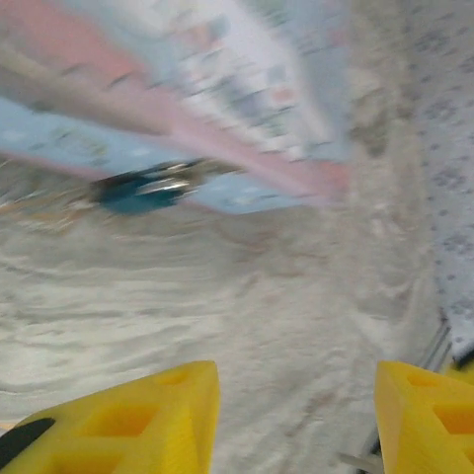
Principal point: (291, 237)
Q1. Using the camera's axis convention (x right, y down, z forward), give the vector in centimetres that goes from the gripper's fingertips to the padlock.
A1. -6.0, -5.5, 6.5

